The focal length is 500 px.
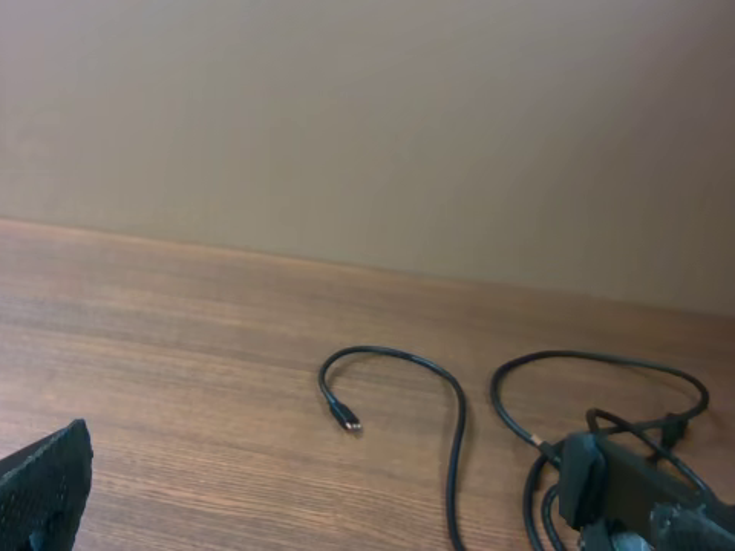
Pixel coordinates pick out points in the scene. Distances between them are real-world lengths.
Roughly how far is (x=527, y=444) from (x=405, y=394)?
0.100 m

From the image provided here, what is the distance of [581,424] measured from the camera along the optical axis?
413mm

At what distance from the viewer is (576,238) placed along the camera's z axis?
62.0 centimetres

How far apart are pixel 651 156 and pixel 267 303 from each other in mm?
459

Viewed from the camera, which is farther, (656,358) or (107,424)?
(656,358)

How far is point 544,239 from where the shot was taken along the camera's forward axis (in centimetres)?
62.2

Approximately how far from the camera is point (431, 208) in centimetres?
61.0

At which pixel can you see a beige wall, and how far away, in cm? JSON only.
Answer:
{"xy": [339, 123], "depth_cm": 57.1}

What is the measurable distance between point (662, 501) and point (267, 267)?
21.84 inches

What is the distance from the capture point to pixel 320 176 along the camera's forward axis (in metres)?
0.598

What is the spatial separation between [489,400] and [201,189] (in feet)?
1.375

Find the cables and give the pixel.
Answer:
(461, 421)

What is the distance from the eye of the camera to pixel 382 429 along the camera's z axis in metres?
0.374

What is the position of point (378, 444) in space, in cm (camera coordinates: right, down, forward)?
(0.8, 12.2, 35.9)

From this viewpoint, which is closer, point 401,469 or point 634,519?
point 634,519

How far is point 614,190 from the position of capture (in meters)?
0.594

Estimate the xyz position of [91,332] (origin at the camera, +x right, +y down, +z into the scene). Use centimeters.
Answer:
(-24.8, 5.1, 42.7)

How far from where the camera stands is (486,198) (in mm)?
603

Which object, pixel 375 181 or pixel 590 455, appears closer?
pixel 590 455
